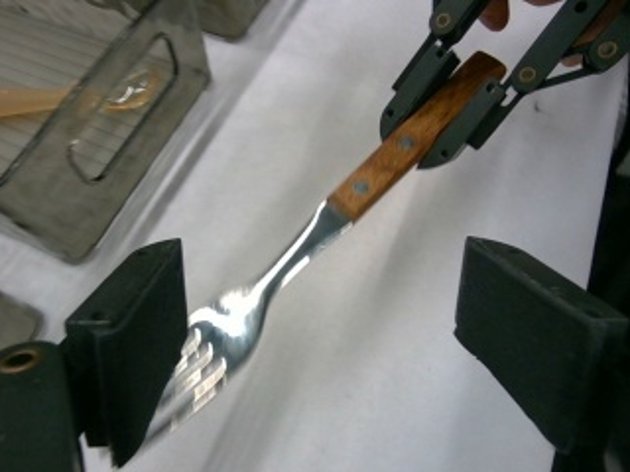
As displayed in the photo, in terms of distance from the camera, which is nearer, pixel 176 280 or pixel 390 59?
pixel 176 280

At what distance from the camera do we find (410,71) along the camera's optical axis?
0.547 ft

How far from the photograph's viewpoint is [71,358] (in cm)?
6.5

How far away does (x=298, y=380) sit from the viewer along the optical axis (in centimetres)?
19.7

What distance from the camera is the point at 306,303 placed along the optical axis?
213mm

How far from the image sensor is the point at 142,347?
7.3 cm

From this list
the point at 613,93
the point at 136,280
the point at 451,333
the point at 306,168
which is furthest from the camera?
the point at 613,93

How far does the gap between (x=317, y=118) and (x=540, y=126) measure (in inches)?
5.27

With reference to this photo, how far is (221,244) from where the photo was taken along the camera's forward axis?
0.226 metres

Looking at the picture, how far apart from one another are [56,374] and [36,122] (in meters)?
0.257

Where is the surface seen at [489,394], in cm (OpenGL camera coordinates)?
(7.8, -7.1, -19.7)

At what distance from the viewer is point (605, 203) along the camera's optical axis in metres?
0.244

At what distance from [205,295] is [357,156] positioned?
11.8cm

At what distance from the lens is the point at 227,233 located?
0.752 feet

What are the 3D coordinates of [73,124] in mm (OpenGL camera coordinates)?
(-103, 47, -175)

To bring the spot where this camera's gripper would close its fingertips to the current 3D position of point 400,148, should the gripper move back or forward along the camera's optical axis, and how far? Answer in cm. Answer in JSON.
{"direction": "forward", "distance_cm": 4.7}

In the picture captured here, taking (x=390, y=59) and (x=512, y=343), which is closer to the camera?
(x=512, y=343)

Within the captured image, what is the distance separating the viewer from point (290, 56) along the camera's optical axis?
288 millimetres

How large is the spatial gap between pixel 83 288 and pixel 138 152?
7.8 centimetres

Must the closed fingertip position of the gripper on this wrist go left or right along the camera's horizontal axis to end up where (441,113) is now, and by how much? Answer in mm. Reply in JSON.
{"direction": "right", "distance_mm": 46}

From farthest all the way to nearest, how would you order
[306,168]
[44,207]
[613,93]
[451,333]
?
[613,93], [306,168], [451,333], [44,207]

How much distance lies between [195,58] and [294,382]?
0.621 feet

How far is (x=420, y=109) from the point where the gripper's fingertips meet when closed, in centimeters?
8.9

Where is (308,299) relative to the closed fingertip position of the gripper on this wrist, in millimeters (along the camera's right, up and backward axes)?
(-6, -24, -100)

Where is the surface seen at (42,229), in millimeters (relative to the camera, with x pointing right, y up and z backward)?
(-123, 3, -185)

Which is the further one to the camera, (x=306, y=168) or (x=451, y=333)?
(x=306, y=168)

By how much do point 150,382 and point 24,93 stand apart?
251 millimetres
